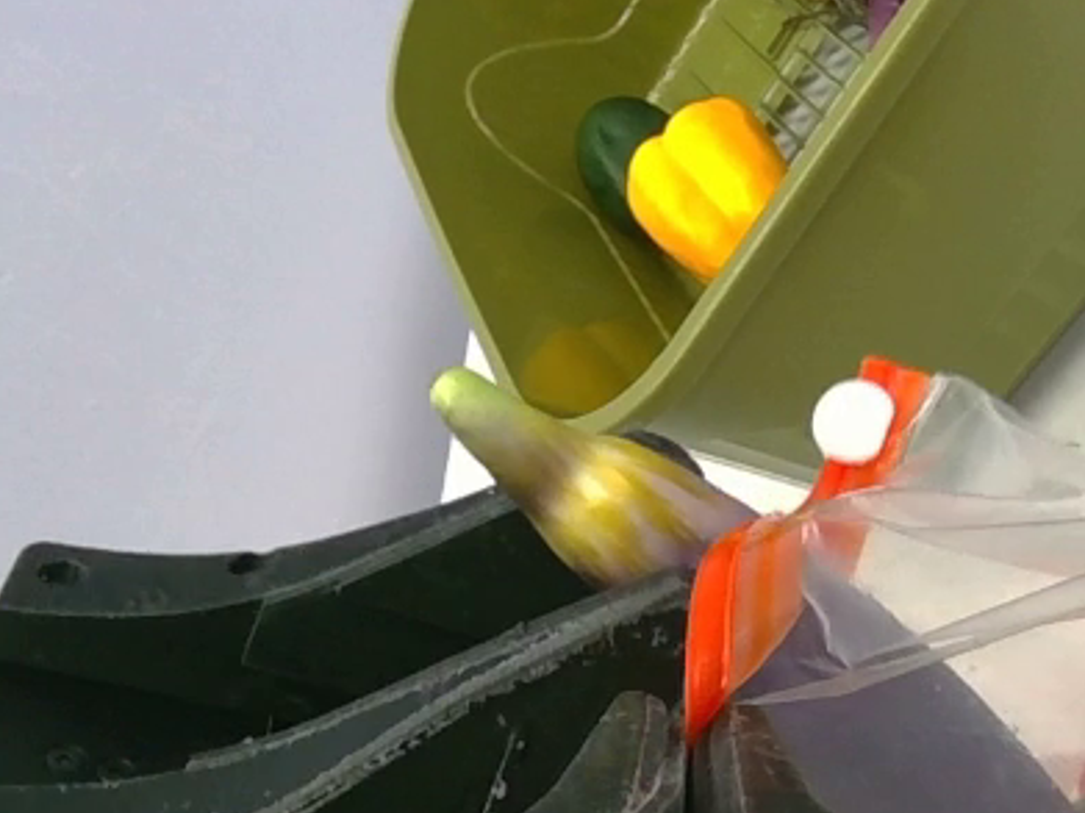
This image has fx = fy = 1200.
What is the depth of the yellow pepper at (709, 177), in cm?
52.3
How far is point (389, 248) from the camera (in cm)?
87.0
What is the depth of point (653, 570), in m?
0.174
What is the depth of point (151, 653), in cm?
20.7
